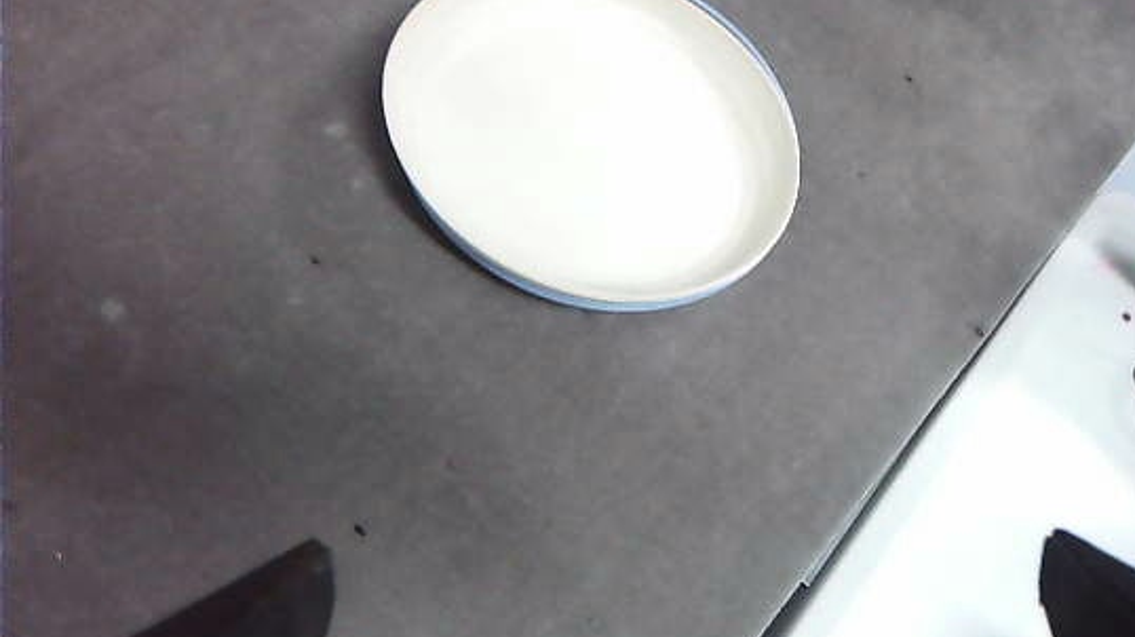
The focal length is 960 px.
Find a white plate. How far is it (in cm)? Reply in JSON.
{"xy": [593, 133], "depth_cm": 48.3}
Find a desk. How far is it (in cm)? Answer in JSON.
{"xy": [209, 142], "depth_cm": 43.3}
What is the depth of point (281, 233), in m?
0.42
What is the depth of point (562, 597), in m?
0.40
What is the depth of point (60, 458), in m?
0.37
